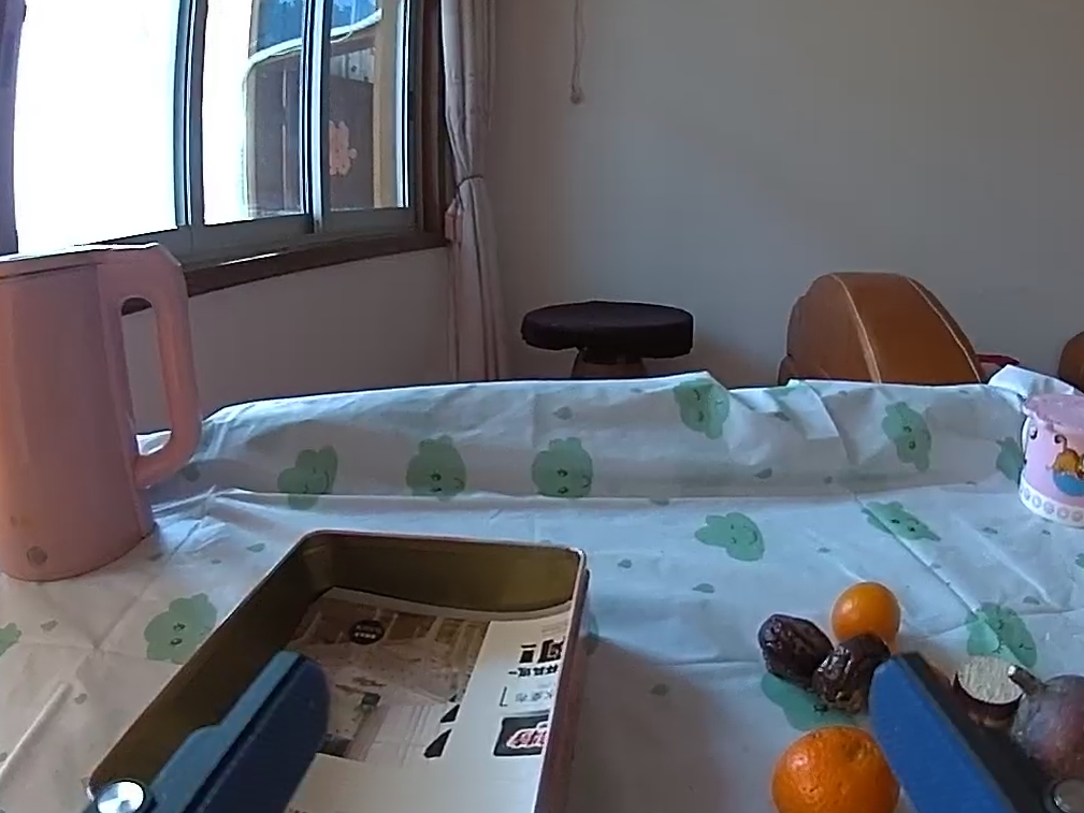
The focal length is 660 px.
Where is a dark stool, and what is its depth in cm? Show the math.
Location: (612, 335)
Edge pixels: (523, 339), (692, 339)
Span in the image = 692 - 523 = 169 px
True span: about 56.8 cm
Distance from the camera = focal length * true span / span in the image = 660 * 56.8 / 169 = 221.8 cm
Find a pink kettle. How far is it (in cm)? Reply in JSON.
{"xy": [63, 470], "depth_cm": 33.0}
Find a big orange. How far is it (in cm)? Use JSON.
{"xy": [833, 786], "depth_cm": 19.1}
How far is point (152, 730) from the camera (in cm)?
18.7
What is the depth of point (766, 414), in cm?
50.7
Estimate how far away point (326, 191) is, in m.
1.702
